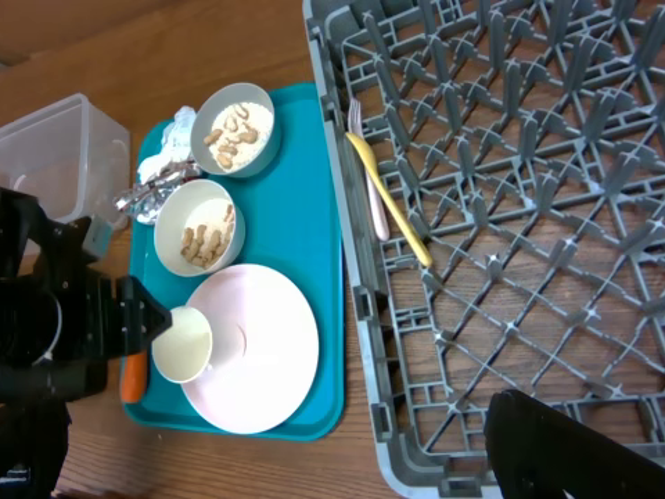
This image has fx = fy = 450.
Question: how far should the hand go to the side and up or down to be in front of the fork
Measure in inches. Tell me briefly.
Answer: Roughly 3.3 inches right and 0.0 inches up.

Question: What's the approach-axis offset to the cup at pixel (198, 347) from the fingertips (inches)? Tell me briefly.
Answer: 11.8 inches ahead.

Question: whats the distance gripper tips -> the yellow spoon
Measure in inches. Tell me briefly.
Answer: Approximately 15.2 inches.

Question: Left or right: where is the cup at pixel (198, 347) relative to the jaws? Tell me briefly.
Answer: Going by the photo, left.

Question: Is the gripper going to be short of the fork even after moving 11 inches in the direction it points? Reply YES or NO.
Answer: YES

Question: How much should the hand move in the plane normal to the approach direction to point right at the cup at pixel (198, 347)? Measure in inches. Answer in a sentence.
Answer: It's 3.2 inches left and 8.3 inches down in the gripper's frame.

